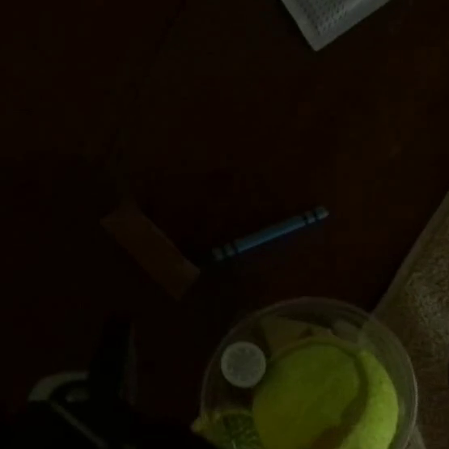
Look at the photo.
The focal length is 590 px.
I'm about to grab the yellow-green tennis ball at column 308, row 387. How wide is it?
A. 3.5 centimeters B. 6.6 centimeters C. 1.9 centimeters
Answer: A
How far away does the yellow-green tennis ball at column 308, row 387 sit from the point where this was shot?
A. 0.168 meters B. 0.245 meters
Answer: B
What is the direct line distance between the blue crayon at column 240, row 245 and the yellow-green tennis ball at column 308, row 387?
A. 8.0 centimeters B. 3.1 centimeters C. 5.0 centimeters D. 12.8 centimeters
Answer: D
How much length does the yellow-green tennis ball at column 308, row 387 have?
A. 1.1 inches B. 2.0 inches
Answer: B
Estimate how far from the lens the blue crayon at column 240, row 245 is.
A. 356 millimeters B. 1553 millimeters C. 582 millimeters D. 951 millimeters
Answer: A
